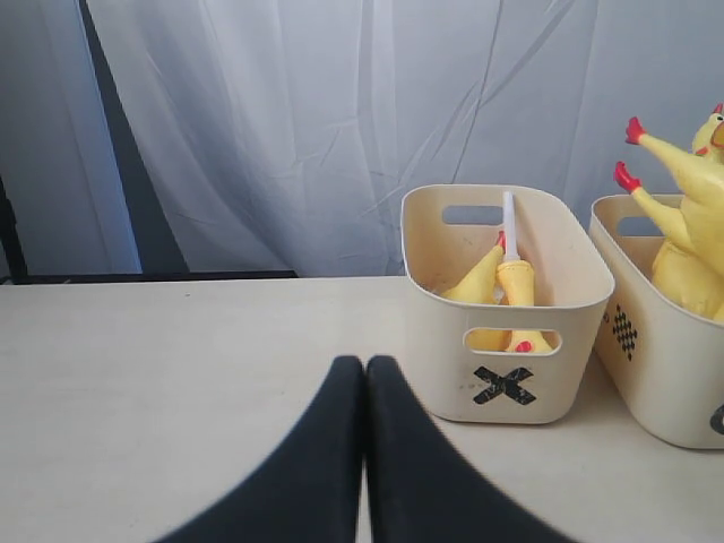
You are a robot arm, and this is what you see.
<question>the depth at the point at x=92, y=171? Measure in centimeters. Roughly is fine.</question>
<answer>approx. 101 centimeters</answer>
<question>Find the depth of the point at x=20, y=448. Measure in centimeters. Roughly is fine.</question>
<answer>approx. 50 centimeters</answer>
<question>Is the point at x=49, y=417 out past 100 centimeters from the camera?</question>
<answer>no</answer>
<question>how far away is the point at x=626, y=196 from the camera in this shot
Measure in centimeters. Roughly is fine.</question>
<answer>approx. 64 centimeters</answer>
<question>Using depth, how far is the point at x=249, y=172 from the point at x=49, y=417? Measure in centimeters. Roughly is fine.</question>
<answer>approx. 46 centimeters</answer>
